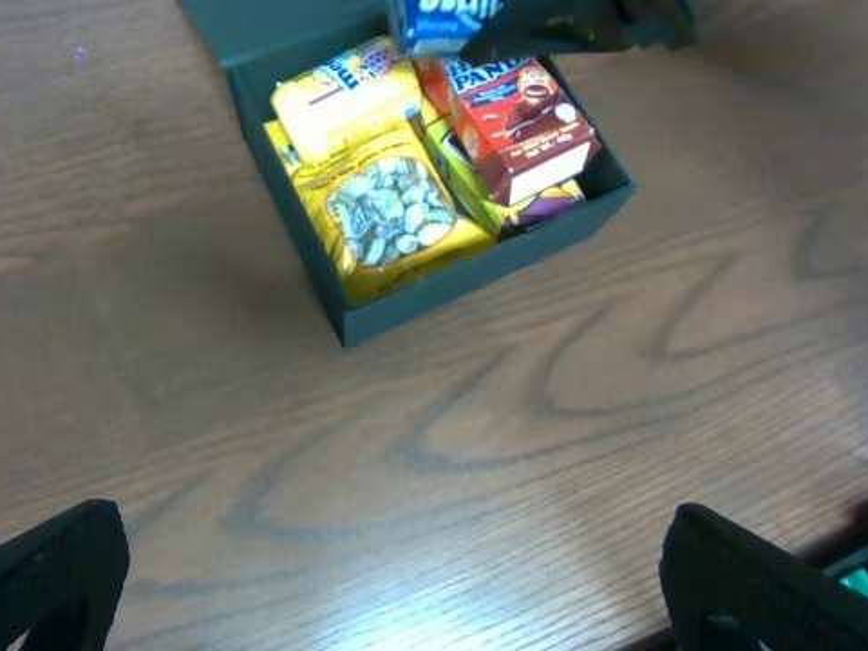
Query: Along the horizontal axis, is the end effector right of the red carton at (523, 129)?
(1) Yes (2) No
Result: 2
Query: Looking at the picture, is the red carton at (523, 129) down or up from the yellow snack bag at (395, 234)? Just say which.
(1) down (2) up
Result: 2
